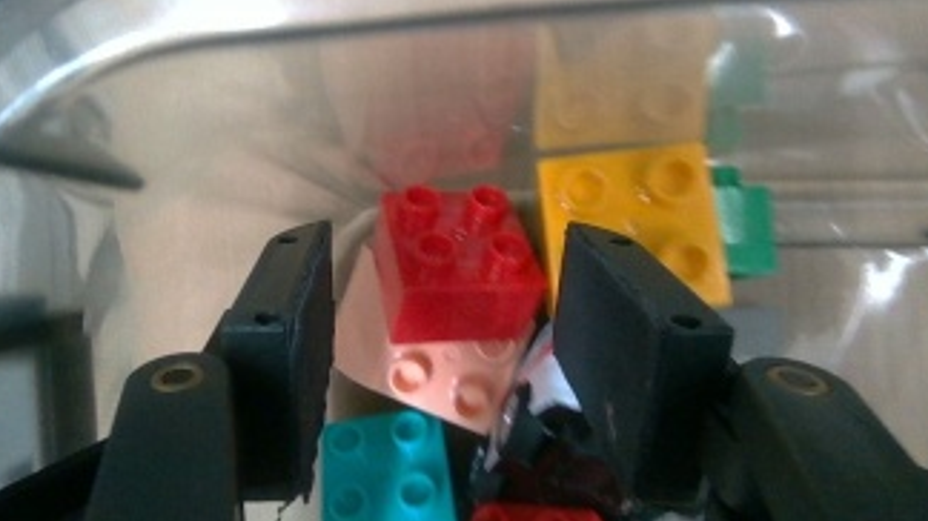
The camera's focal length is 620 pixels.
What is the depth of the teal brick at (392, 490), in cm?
14.7
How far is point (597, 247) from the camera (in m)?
0.088
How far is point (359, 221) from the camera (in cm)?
17.5
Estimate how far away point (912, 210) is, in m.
0.163
